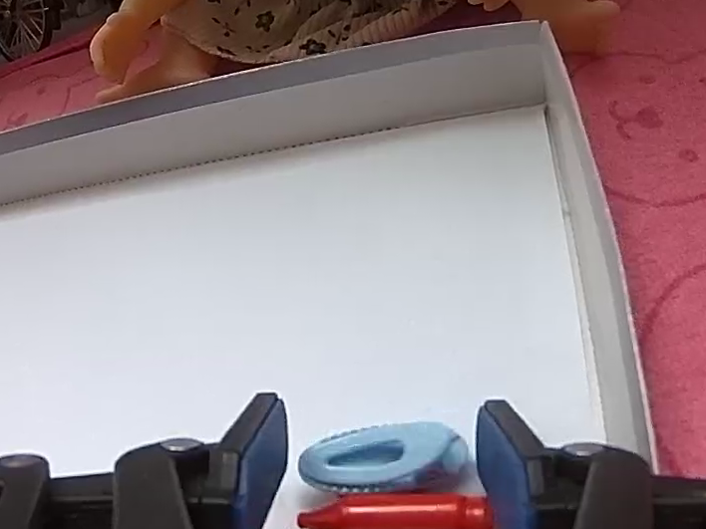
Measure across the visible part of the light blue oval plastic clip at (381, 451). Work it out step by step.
True size ≈ 1.6 cm
Edges: (379, 425), (386, 492)
Size in pixels = √((386 − 379)² + (492 − 425)²) = 67 px
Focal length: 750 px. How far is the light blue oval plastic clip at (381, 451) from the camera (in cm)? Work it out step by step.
Depth = focal length × true size / size in pixels = 750 × 1.6 / 67 = 17.9 cm
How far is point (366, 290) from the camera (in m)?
0.217
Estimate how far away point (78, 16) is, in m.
0.391
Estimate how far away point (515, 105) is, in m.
0.251
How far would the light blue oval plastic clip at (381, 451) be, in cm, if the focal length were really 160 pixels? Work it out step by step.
Depth = focal length × true size / size in pixels = 160 × 1.6 / 67 = 3.8 cm
